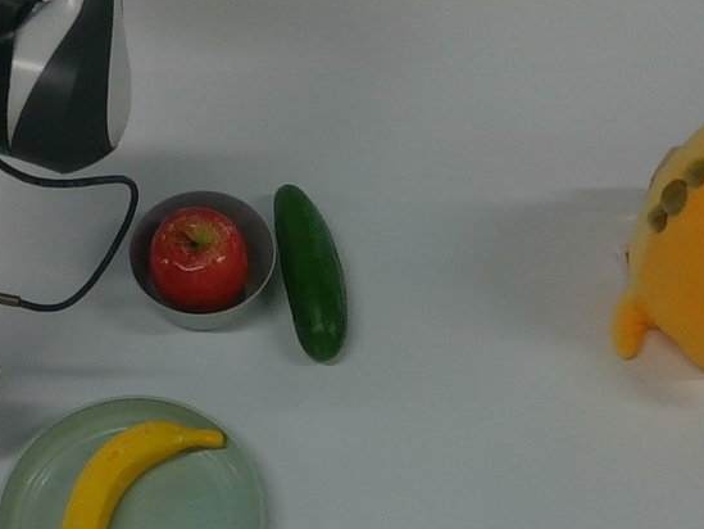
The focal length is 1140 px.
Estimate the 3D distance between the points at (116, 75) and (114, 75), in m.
0.001
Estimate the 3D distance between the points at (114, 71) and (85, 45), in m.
0.03
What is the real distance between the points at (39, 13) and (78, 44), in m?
0.03
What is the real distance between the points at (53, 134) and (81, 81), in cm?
3.8
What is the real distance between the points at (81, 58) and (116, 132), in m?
0.06
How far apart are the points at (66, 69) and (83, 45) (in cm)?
1.9
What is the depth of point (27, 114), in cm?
69.5
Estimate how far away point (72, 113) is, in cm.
69.3
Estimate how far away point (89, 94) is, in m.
0.69
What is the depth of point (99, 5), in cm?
69.2
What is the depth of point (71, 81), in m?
0.69
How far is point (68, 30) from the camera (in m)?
0.69
